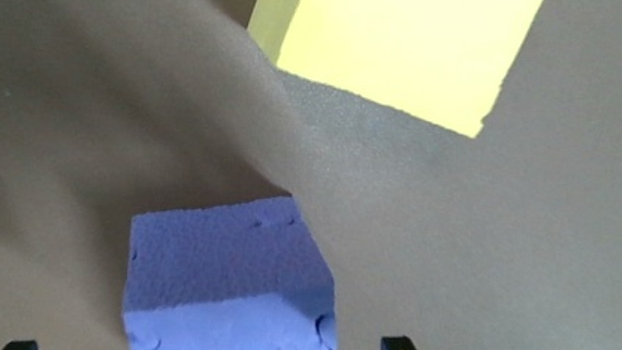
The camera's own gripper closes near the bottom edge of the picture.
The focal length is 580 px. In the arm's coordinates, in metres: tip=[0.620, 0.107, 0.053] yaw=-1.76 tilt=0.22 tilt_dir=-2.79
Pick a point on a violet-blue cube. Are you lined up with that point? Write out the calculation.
Violet-blue cube: pixel (233, 335)
Where the gripper would land: (212, 346)
Offset right in the picture ≈ 0.006 m
Offset up in the picture ≈ 0.004 m
Picture right, in the arm's axes = (cos(yaw), sin(yaw)) = (cos(-1.76), sin(-1.76)) = (-0.188, -0.982)
Picture up, in the arm's axes = (-sin(yaw), cos(yaw)) = (0.982, -0.188)
Move = offset right × picture right + offset up × picture up = 0.006 × (-0.188, -0.982) + 0.004 × (0.982, -0.188) = (0.003, -0.007) m
Goal = tip + move = (0.620, 0.107) + (0.003, -0.007) = (0.623, 0.100) m
Length of the move = √(0.003² + (-0.007)²) = 0.008 m
Lined up (within 0.02 m)? 0.008 < 0.02, so yes
